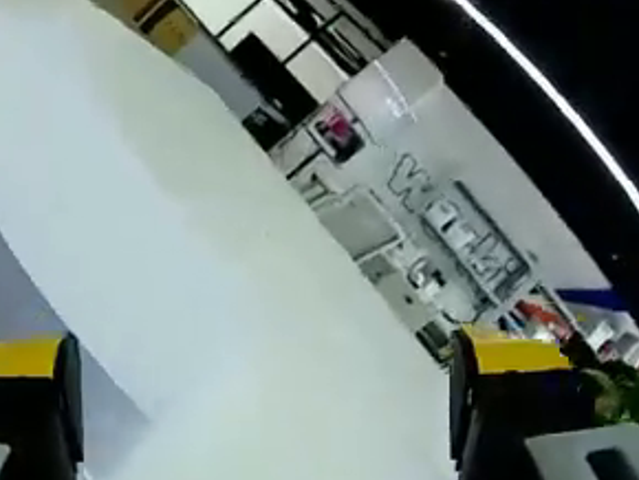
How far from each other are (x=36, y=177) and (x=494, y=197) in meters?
5.477

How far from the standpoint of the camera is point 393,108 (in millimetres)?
3198

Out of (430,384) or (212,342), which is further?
(430,384)

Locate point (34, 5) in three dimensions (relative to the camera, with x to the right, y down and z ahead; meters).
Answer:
(-0.305, -0.240, 0.382)

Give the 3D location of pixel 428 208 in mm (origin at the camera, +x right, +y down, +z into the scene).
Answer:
(1239, -331, 5194)

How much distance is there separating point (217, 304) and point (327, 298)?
0.331 metres

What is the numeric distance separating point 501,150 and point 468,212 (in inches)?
33.11

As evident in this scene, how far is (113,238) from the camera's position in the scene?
25.6 centimetres

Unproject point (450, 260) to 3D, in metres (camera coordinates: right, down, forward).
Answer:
(1.507, 0.281, 5.241)

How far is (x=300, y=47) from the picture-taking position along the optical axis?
5.442 m

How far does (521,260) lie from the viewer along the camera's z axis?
5.163m

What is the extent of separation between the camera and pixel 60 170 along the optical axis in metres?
0.241

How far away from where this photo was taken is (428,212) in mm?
5159

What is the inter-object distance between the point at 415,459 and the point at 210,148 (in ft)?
1.710

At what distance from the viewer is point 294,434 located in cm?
29.5

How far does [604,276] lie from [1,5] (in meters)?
6.149

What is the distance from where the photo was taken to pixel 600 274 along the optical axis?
16.477 feet

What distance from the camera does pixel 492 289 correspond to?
17.039ft

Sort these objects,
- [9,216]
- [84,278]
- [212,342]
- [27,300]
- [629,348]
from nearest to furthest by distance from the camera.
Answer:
[27,300], [9,216], [84,278], [212,342], [629,348]

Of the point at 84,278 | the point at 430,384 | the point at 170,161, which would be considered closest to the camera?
the point at 84,278

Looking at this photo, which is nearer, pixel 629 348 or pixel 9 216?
pixel 9 216

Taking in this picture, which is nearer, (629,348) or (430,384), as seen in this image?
(430,384)

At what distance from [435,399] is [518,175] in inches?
195.46
